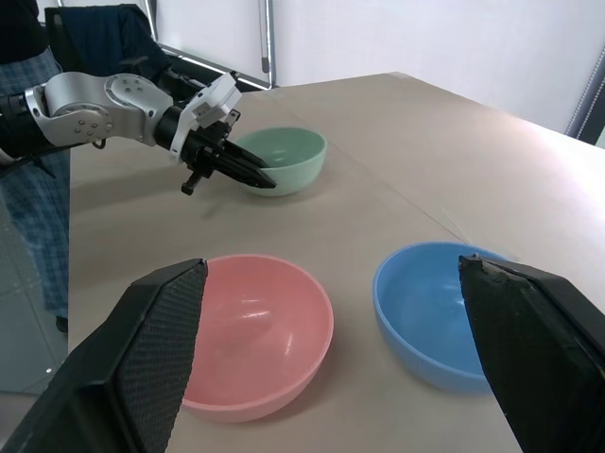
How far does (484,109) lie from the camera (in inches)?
30.03

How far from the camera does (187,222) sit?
43.2cm

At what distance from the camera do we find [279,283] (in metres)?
0.319

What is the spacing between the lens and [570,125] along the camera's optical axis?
0.798 metres

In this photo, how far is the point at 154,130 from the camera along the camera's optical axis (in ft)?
1.306

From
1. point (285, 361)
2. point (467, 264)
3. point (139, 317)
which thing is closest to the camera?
point (139, 317)

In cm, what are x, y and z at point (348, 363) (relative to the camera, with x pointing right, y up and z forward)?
(3.7, -10.3, 28.4)

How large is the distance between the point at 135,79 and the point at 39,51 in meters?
0.578

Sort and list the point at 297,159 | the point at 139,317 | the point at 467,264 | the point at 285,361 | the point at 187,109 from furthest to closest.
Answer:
the point at 297,159
the point at 187,109
the point at 285,361
the point at 467,264
the point at 139,317

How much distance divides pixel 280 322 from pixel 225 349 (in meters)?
0.050

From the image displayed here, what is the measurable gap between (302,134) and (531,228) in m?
0.302

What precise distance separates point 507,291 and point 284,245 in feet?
1.075

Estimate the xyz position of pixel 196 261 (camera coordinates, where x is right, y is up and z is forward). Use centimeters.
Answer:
(-2.7, -0.8, 9.7)

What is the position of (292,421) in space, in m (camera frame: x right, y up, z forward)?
(-0.005, -0.129, 0.250)

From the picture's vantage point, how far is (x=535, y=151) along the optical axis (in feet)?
1.964

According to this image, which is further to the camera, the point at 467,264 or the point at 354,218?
the point at 354,218

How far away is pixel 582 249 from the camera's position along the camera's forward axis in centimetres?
39.5

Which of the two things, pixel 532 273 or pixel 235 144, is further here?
pixel 235 144

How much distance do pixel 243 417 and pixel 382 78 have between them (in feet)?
2.874

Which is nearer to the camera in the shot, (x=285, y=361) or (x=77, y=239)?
(x=285, y=361)

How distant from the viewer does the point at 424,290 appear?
0.328 m

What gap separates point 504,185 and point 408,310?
0.976 feet

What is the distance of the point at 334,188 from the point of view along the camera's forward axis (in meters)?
0.494
